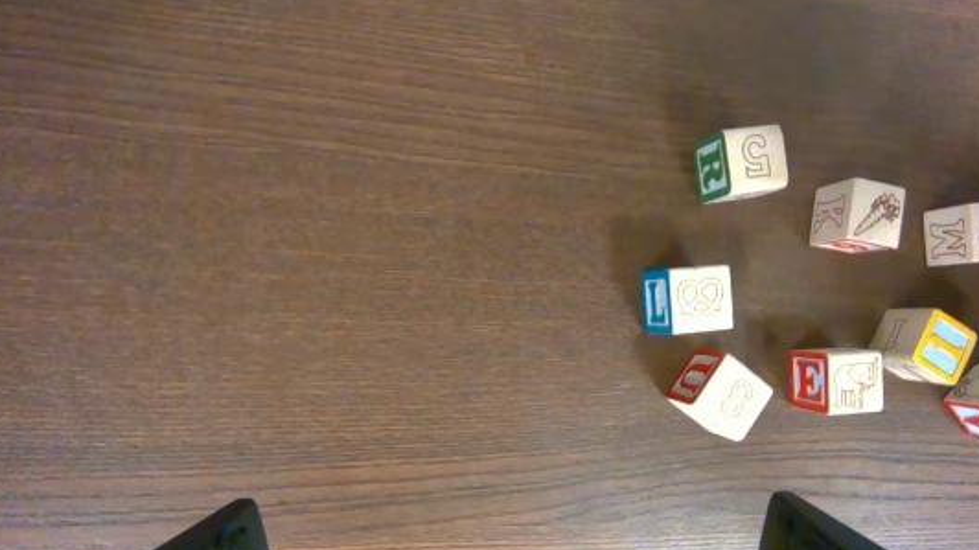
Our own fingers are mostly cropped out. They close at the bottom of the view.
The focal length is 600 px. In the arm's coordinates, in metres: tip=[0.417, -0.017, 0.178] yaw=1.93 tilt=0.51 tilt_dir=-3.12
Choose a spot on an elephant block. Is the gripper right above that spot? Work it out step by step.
Elephant block: pixel (838, 389)
Spot straight below the gripper: (442, 400)
Error right in the image ≈ 0.187 m
Error up in the image ≈ 0.007 m
Image right, in the arm's axes = (cos(yaw), sin(yaw)) = (cos(1.93), sin(1.93)) = (-0.352, 0.936)
Image up, in the arm's axes = (-sin(yaw), cos(yaw)) = (-0.936, -0.352)
Move = error right × image right + error up × image up = 0.187 × (-0.352, 0.936) + 0.007 × (-0.936, -0.352) = (-0.072, 0.173) m
New position = tip + move = (0.417, -0.017) + (-0.072, 0.173) = (0.345, 0.156) m
Length of the move = √((-0.072)² + 0.173²) = 0.187 m
Lined up (within 0.02 m)? 0.187 ≥ 0.02, so no
